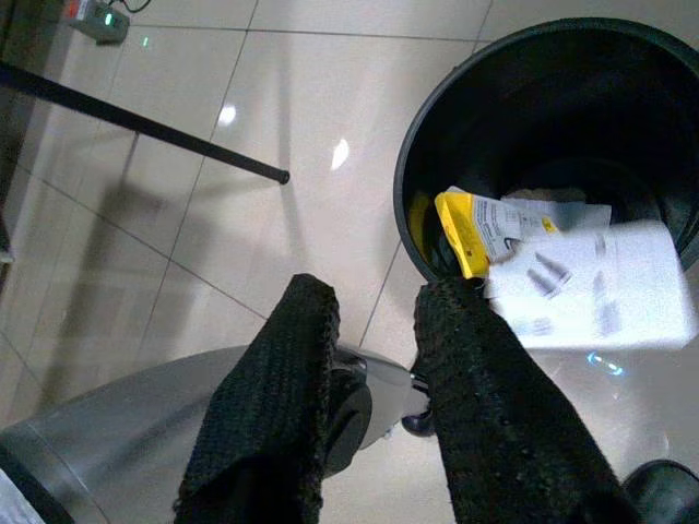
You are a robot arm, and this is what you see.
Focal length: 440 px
Of the spot at <363, 123> and the spot at <305, 370>, the one farther from the camera is the spot at <363, 123>.
Between the spot at <221, 266> and the spot at <652, 277>, the one that comes first in depth is the spot at <652, 277>.
The nearer to the camera, of the spot at <134, 354> and the spot at <655, 133>, is the spot at <655, 133>.
The Euclidean distance from the spot at <655, 133> to the spot at <652, 277> measures one hundred fifty-one millimetres.
Measured from the camera, the spot at <109, 192> is one thousand two hundred seventeen millimetres away.
The straight-line distance between the spot at <109, 192> and the spot at <363, 123> is eight hundred forty millimetres.
